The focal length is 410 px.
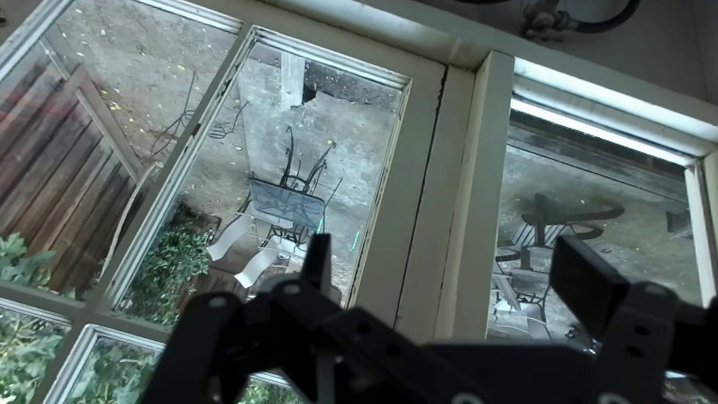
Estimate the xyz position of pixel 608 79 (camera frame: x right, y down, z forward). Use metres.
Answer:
(0.360, -0.181, 0.600)

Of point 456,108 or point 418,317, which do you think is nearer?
point 418,317

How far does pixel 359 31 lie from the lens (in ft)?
1.999

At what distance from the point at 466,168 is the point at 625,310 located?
0.432 metres

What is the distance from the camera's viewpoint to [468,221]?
46.1 centimetres

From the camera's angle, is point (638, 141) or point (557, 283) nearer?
point (557, 283)

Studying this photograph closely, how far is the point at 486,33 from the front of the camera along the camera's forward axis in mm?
593

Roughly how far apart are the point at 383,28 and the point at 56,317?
526mm

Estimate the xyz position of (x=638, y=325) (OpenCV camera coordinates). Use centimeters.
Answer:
(6.2, 2.8, 9.3)

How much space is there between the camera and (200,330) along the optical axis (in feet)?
0.315

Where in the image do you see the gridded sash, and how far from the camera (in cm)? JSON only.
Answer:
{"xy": [190, 134], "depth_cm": 49.4}

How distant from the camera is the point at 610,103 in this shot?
61.4 cm

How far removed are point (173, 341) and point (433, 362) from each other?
0.190 ft

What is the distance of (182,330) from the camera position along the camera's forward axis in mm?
96

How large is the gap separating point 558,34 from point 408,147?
1.051 ft

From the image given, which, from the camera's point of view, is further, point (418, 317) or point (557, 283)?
point (418, 317)

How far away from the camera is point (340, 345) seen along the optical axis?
0.086 meters

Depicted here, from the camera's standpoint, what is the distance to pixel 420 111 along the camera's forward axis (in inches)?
22.68
